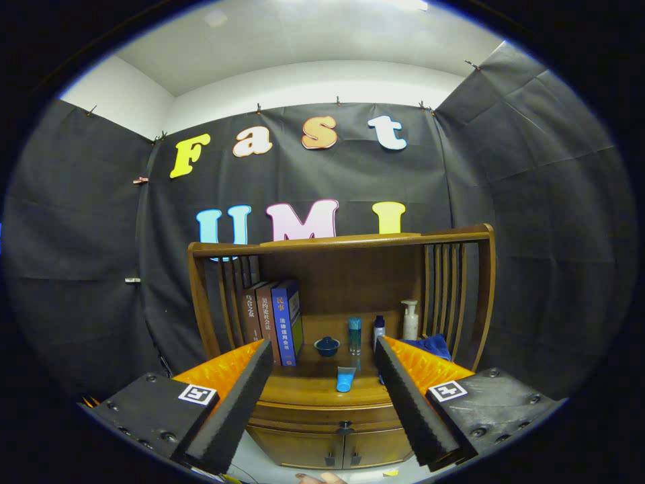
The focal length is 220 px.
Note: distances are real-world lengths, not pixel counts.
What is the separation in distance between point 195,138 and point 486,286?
157.2 centimetres

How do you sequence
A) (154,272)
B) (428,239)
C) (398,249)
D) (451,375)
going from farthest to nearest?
(154,272) → (398,249) → (428,239) → (451,375)

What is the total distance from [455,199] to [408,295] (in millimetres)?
692

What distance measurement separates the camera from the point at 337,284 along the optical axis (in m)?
0.683

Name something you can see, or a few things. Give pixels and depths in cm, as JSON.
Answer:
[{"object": "small blue-capped bottle", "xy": [379, 329], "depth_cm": 56.1}, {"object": "blue cloth", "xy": [433, 347], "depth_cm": 43.7}, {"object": "blue tube", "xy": [346, 380], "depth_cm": 41.2}, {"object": "little dark bowl", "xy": [326, 347], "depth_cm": 55.8}, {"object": "white pump bottle", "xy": [410, 320], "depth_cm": 56.2}, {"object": "drawer", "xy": [324, 415], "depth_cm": 31.1}]

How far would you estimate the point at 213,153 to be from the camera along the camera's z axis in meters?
1.054

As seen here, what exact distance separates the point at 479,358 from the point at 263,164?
3.954 ft

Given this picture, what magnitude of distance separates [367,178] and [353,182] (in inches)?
2.85

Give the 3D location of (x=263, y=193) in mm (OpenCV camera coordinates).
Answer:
(-290, -271, 1027)

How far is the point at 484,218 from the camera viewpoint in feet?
2.828

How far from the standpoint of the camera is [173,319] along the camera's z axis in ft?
3.271

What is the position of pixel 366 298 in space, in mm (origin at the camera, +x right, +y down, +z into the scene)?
(140, 206, 669)

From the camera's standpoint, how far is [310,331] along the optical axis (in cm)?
67.8

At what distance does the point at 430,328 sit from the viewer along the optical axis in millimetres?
567

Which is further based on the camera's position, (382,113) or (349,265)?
(382,113)

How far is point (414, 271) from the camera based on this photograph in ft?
2.165

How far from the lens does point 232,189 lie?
103.4 cm

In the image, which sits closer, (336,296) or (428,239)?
(428,239)
